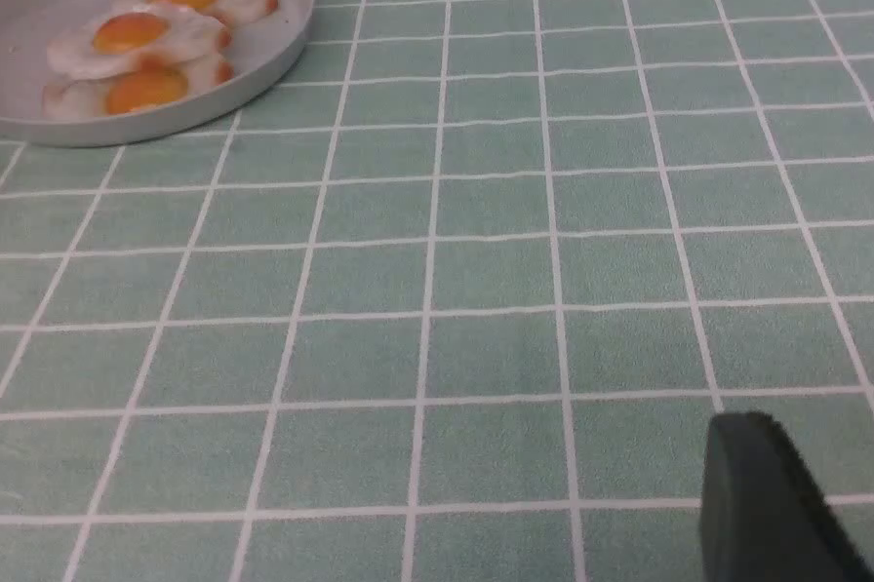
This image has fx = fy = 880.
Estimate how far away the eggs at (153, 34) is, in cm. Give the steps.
True size: about 8.6 cm
Endpoints: (47, 55), (220, 22)
Size in the image = sqrt((220 - 47)^2 + (55 - 22)^2) = 176 px
Distance from the camera = focal length * true size / size in the image = 880 * 8.6 / 176 = 43.0 cm
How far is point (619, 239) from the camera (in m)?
0.344
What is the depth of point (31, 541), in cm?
26.2
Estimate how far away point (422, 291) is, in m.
0.328
